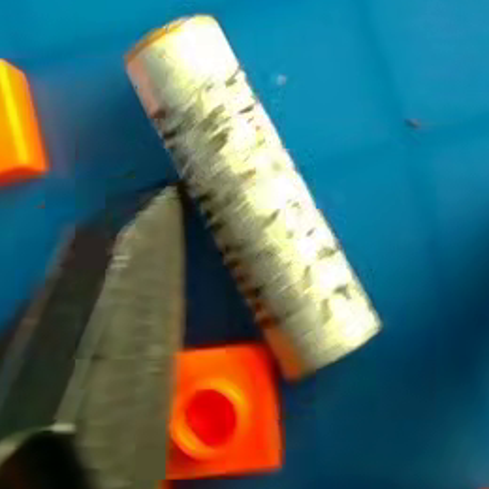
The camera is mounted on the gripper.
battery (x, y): (x=251, y=194)
